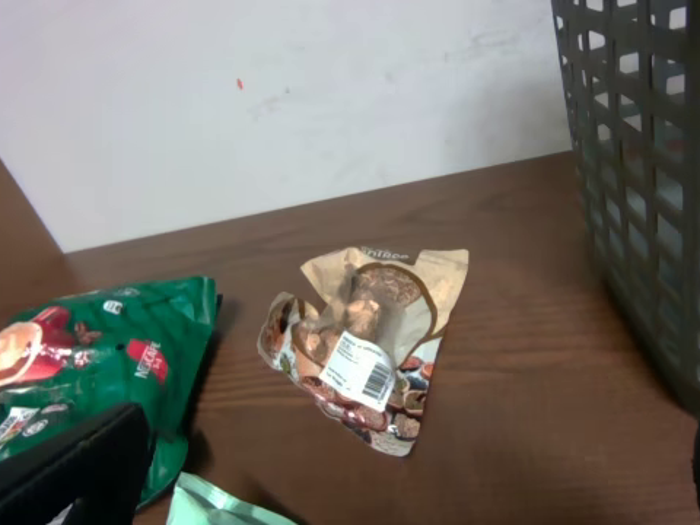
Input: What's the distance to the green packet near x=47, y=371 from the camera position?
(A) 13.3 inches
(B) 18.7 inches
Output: A
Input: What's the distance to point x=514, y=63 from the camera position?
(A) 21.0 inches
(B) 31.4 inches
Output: A
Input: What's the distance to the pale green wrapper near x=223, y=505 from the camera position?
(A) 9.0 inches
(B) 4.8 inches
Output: A
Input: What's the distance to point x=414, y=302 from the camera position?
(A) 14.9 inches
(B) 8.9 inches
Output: A
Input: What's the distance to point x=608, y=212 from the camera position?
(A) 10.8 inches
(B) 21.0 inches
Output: A
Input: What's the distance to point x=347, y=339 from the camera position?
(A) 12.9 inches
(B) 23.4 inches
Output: A
